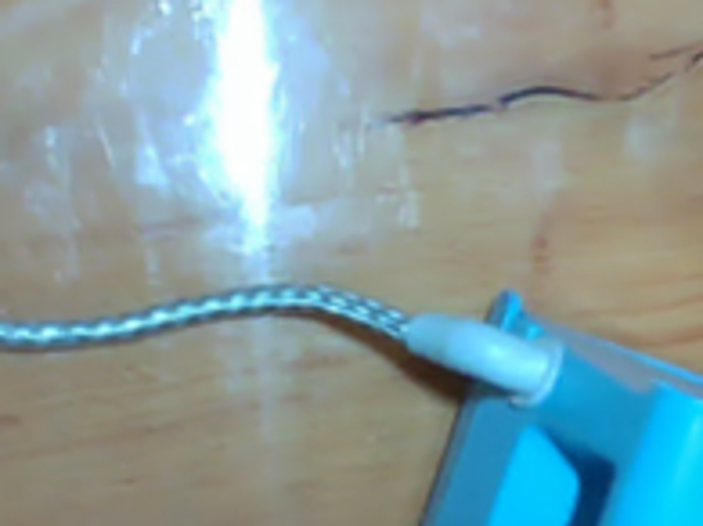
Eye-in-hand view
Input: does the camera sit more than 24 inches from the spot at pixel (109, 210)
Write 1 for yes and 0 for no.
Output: 0
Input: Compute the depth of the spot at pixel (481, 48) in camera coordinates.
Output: About 16.6 inches.
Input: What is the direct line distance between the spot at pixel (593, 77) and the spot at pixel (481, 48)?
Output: About 1.1 inches.
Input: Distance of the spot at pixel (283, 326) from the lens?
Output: About 16.3 inches.
